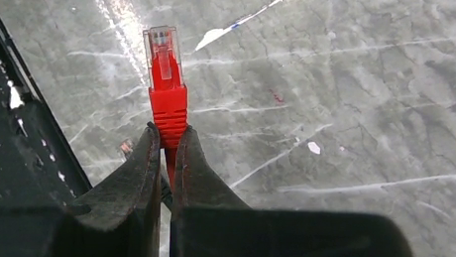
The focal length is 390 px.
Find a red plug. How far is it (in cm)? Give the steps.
Pixel: (168, 90)
Opposite edges: (152, 109), (187, 103)
Apparent size = √((187 - 152)² + (109 - 103)²) = 36 px
Actual size ≈ 1.3 cm
Distance = focal length × actual size / apparent size = 390 × 1.3 / 36 = 14.1 cm
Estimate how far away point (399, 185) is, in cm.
21.8
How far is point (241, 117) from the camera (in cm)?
23.2
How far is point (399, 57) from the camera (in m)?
0.214
